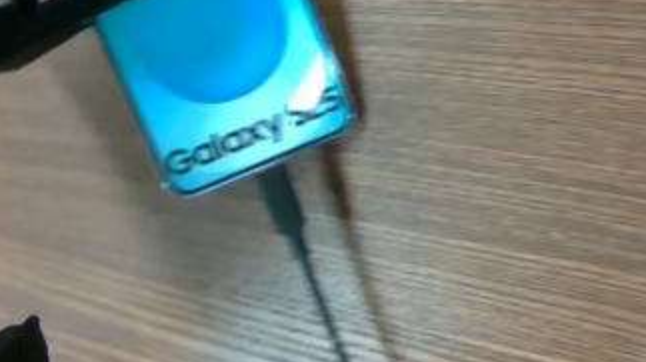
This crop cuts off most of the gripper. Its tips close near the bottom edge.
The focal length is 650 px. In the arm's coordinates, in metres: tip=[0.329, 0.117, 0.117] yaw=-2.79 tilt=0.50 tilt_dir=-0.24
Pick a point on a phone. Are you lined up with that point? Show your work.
Phone: pixel (219, 51)
Spot straight below the gripper: (524, 172)
Offset right in the picture ≈ -0.100 m
Offset up in the picture ≈ 0.039 m
Picture right, in the arm's axes = (cos(yaw), sin(yaw)) = (cos(-2.79), sin(-2.79)) = (-0.939, -0.344)
Picture up, in the arm's axes = (-sin(yaw), cos(yaw)) = (0.344, -0.939)
Move = offset right × picture right + offset up × picture up = -0.100 × (-0.939, -0.344) + 0.039 × (0.344, -0.939) = (0.107, -0.002) m
Goal = tip + move = (0.329, 0.117) + (0.107, -0.002) = (0.436, 0.115) m
Distance to move = √(0.107² + (-0.002)²) = 0.107 m
Lined up (within 0.02 m)? 0.107 ≥ 0.02, so no
